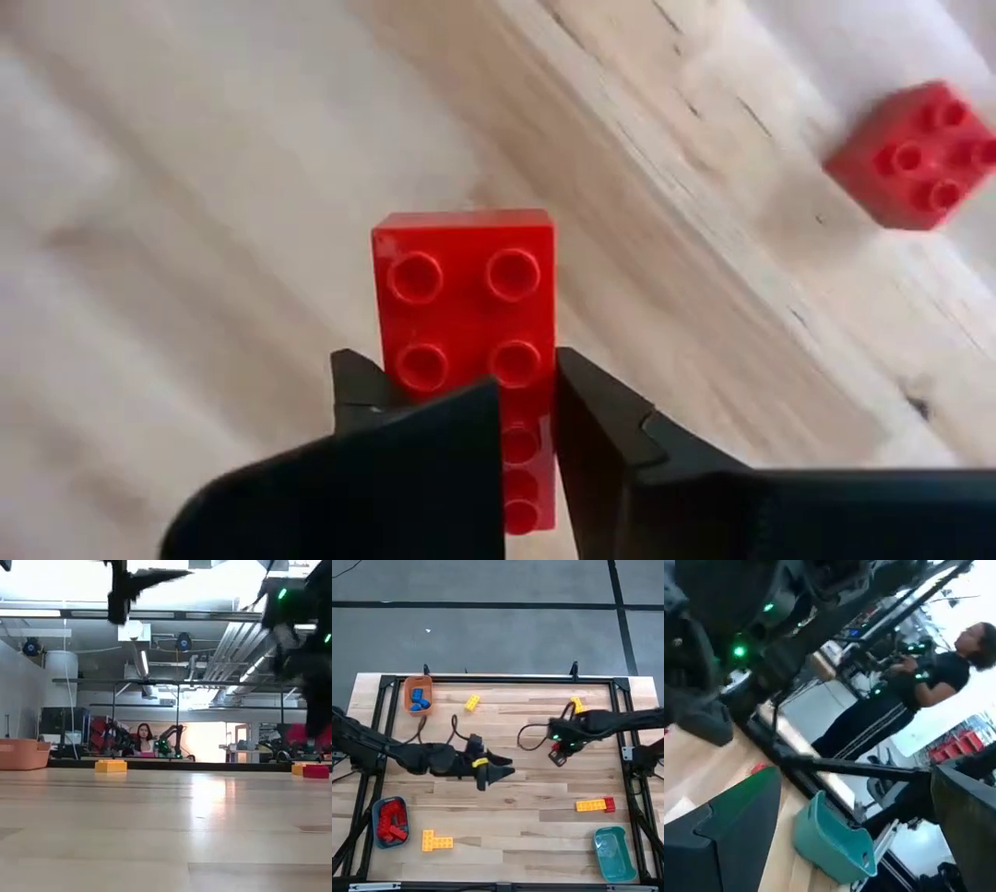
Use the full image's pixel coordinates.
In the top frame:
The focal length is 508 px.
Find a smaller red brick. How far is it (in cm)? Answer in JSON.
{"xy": [914, 153], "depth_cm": 14.7}
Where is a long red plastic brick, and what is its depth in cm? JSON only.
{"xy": [472, 342], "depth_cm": 9.5}
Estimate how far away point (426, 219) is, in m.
0.100
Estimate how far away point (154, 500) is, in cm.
18.1
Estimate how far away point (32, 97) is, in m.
0.160
